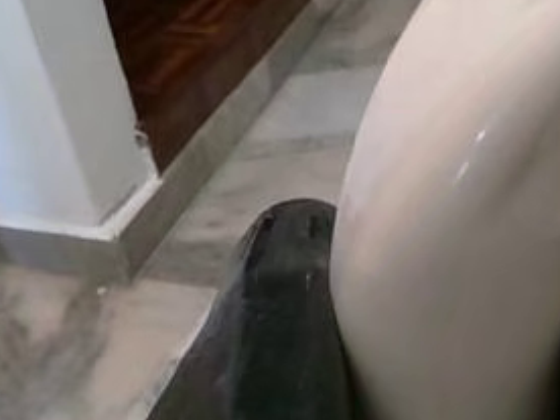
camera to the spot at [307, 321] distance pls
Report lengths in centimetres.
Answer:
Roughly 6.4 centimetres
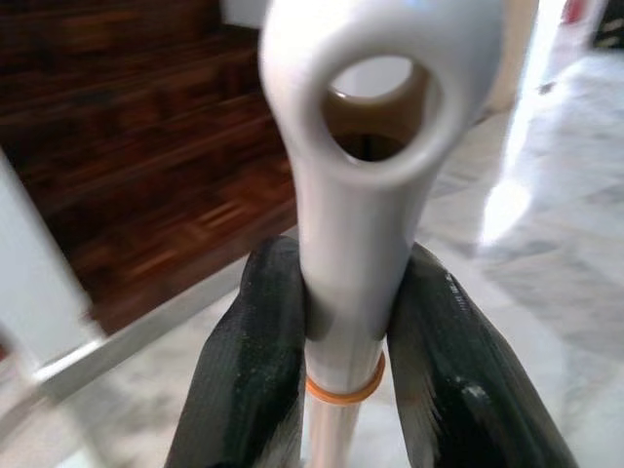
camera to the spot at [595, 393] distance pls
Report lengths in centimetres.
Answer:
Roughly 83.9 centimetres
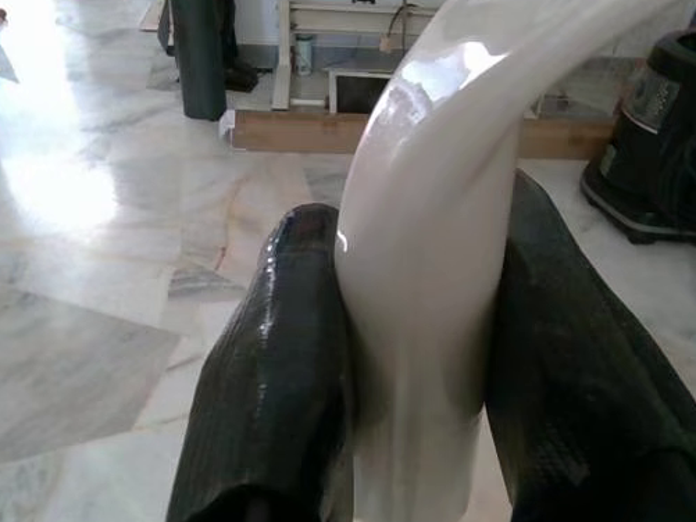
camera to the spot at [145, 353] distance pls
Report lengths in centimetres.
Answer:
Roughly 93.0 centimetres
